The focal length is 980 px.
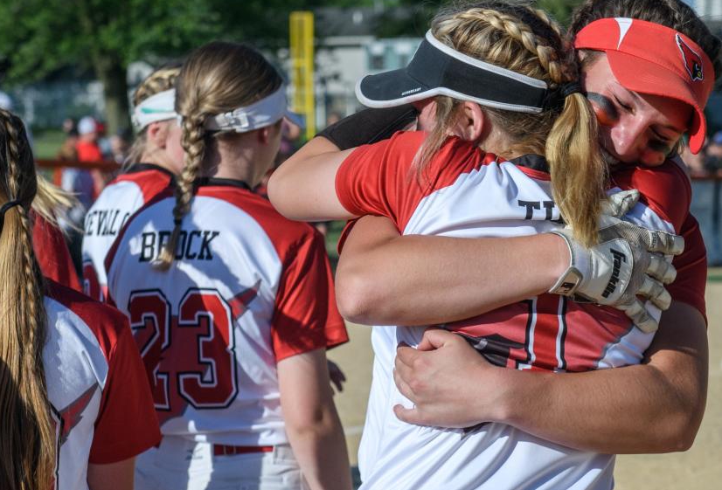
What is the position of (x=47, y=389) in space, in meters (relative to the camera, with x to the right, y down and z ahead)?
(-0.61, 0.28, 1.91)

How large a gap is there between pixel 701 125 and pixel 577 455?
70cm

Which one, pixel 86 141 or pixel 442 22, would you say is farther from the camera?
pixel 86 141

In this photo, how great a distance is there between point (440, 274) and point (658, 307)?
46 cm

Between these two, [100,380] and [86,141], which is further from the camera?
[86,141]

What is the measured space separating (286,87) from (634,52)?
1501 mm

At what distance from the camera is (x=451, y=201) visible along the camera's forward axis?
1.76 meters

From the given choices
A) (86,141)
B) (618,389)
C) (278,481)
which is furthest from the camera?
(86,141)

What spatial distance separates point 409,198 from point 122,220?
86.5 inches

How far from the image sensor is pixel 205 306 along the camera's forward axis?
8.96ft

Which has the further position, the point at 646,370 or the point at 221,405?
the point at 221,405

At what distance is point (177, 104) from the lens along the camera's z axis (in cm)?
299

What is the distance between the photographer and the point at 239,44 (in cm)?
305

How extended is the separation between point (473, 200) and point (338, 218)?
374 millimetres

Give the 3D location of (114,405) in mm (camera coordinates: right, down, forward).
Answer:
(-512, 333, 2037)

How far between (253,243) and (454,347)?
108 centimetres

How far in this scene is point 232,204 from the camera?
280 centimetres

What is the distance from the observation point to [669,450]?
1.86 m

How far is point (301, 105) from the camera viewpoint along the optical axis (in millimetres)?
27588

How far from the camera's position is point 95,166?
10.5 m

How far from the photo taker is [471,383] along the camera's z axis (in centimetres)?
174

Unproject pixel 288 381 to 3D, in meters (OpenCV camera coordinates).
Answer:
(-0.20, 0.37, 2.69)

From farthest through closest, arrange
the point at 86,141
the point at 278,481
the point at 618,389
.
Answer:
the point at 86,141
the point at 278,481
the point at 618,389
